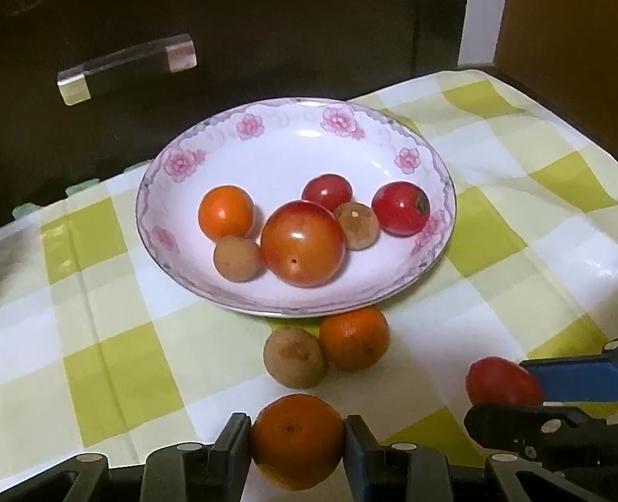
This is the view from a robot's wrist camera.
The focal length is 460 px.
Say the depth of the red tomato at column 502, row 381. Roughly is fine. -> About 17 cm.
Say whether the handle at column 128, row 66 is located less than 40 cm from the camera that shot this. -> Yes.
Tell me if the brown fruit at column 293, row 358 is farther away than the green-checked cloth at column 518, row 212. -> No.
How far does the camera sit from the orange at column 354, row 338? Roughly is fine. -> About 21 cm.
Estimate depth: the spot at pixel column 158, row 376. Roughly is fine. -> About 22 cm.
The large tomato at column 303, row 244 is further than the spot at pixel column 102, row 493 by how much? Roughly is fine. -> About 15 cm.
I'd like the distance from the camera to the spot at pixel column 591, row 126. Roughly is fine. -> About 73 cm.
